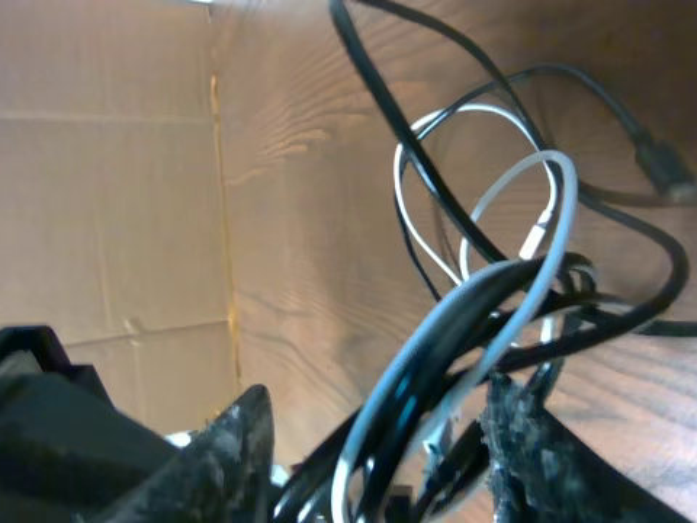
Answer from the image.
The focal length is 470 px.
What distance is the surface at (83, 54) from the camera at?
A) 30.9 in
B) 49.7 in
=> A
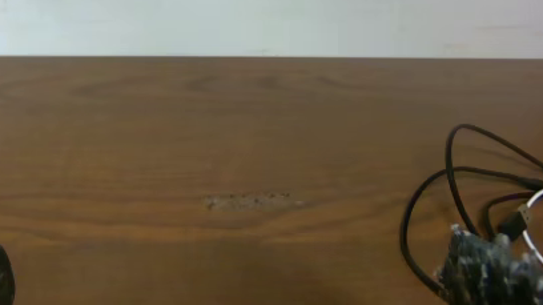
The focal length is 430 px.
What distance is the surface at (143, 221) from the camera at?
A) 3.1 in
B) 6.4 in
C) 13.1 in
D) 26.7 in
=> C
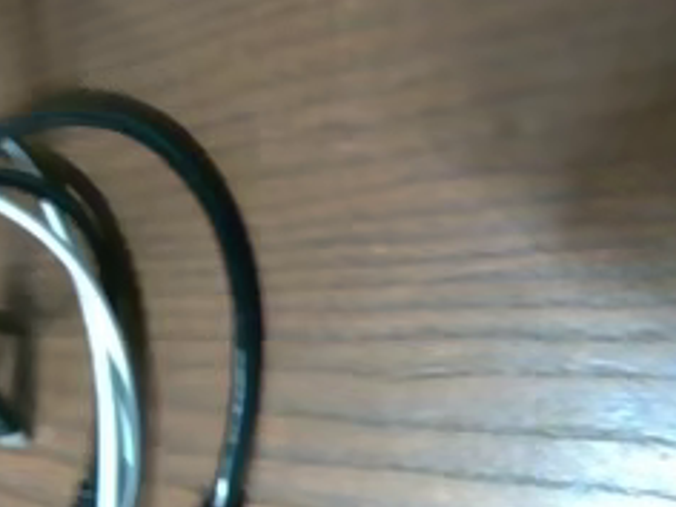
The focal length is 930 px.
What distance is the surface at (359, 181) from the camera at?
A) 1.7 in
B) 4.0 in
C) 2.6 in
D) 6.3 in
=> D
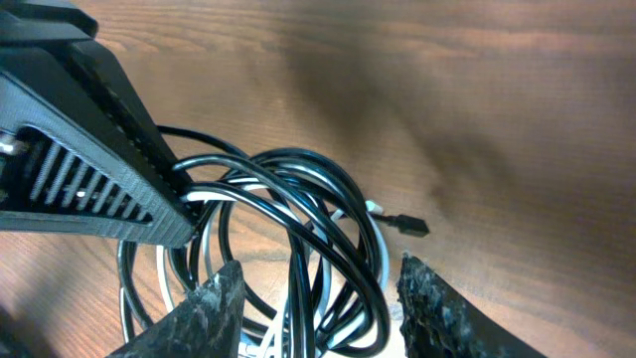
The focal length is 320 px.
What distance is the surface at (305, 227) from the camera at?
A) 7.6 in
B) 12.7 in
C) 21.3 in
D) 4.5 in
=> D
